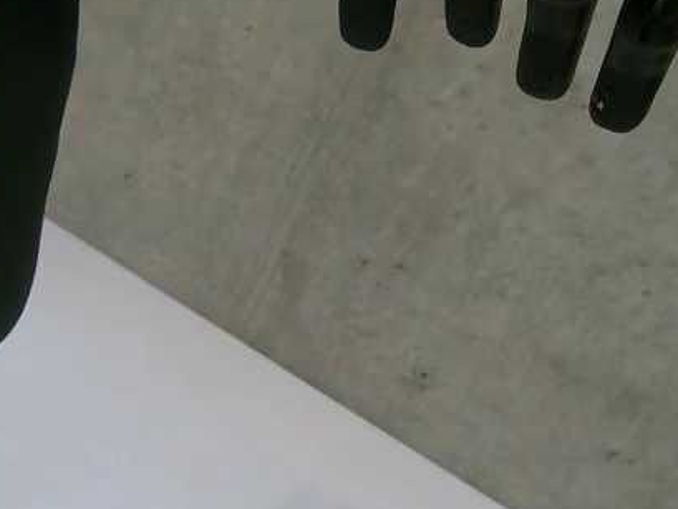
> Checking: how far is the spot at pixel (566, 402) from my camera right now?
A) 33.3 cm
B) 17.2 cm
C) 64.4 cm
C
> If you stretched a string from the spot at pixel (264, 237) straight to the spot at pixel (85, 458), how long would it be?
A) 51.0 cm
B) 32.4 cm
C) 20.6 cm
B
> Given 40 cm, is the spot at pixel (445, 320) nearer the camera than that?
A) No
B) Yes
A
